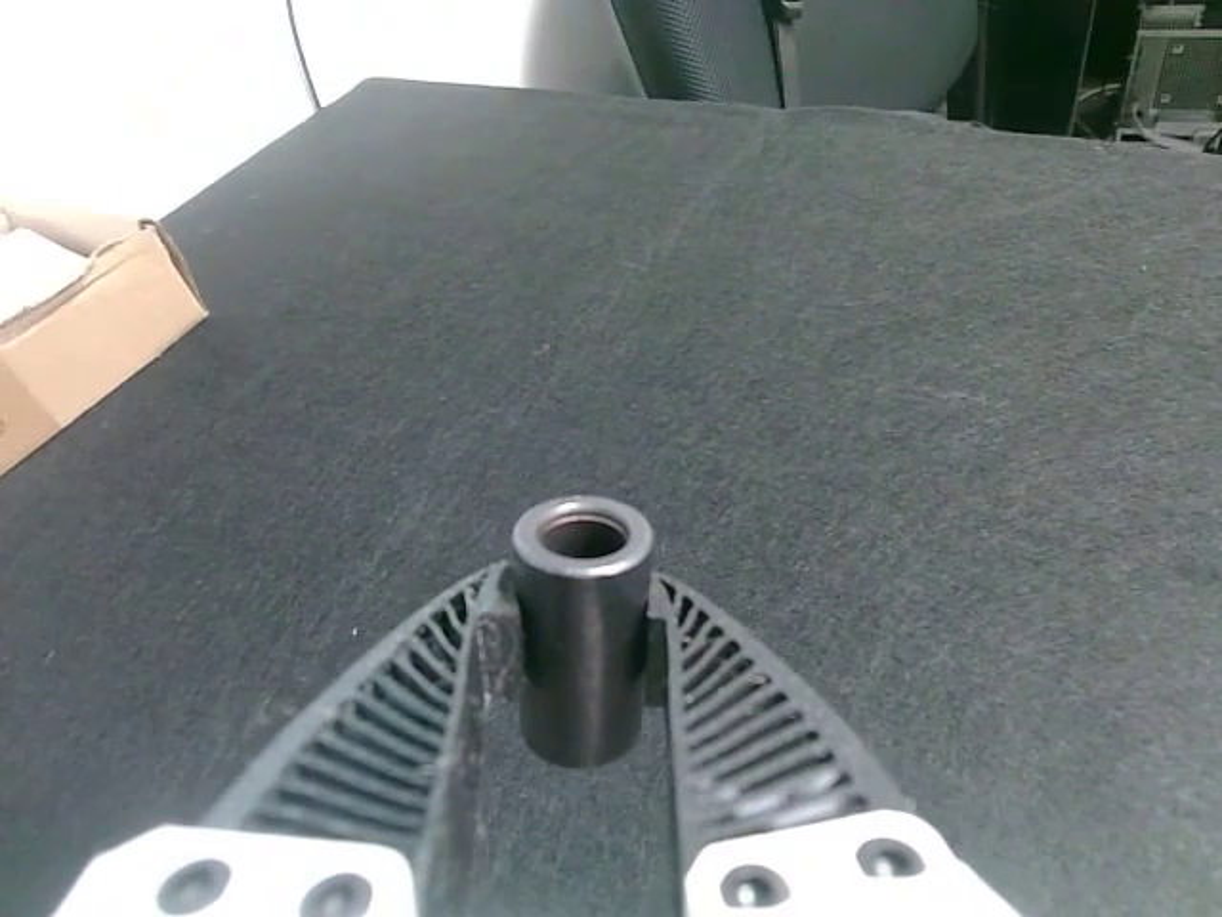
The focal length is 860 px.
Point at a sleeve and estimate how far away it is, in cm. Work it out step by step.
Pixel: (583, 652)
Edge pixels: (583, 495), (583, 767)
Apparent size = 767 - 495 = 272 px
True size ≈ 4.1 cm
Distance = focal length * true size / apparent size = 860 * 4.1 / 272 = 13.0 cm
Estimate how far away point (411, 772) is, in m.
0.089
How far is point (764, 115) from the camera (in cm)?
45.5
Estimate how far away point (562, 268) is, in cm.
38.6
